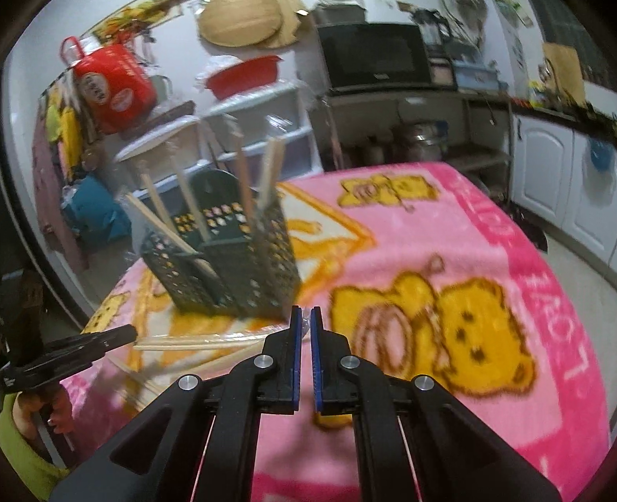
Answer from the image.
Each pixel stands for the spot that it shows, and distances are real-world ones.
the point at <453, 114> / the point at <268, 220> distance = 1606 mm.
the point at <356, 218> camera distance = 403 mm.
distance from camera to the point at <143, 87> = 613 mm.
